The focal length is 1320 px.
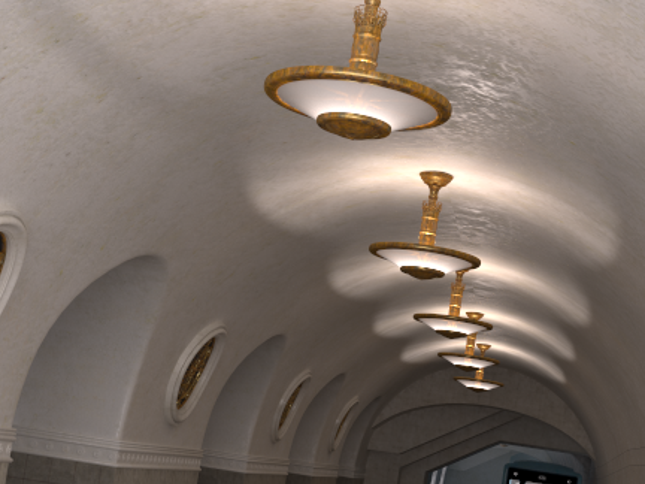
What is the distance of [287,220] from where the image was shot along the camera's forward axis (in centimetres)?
1285

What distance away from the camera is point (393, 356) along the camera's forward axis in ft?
82.4

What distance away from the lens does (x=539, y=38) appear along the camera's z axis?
760cm

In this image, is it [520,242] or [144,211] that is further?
[520,242]

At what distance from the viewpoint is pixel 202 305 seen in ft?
44.0

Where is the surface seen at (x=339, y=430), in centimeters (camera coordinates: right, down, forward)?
(34, 379, 2638)

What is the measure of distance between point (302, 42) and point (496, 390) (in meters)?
22.9

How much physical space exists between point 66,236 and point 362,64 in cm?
334

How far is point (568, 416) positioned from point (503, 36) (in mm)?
23358

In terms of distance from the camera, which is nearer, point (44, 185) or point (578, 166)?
point (44, 185)

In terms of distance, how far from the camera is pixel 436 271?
1166 cm

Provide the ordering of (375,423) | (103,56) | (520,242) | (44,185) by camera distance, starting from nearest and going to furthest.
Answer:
1. (103,56)
2. (44,185)
3. (520,242)
4. (375,423)

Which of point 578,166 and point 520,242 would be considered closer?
point 578,166

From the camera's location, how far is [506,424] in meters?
32.7

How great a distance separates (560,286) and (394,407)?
1567cm

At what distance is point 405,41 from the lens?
841cm

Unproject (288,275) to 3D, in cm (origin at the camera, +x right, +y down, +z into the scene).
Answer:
(-38, 38, 1493)

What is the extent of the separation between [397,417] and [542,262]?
17.4m

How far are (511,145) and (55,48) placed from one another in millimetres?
4104

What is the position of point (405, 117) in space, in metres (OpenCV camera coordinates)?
(0.43, -0.65, 6.97)

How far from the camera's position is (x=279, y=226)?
1292cm

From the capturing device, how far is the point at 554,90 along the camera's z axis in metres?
8.42

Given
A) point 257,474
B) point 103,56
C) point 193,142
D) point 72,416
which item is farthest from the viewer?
point 257,474
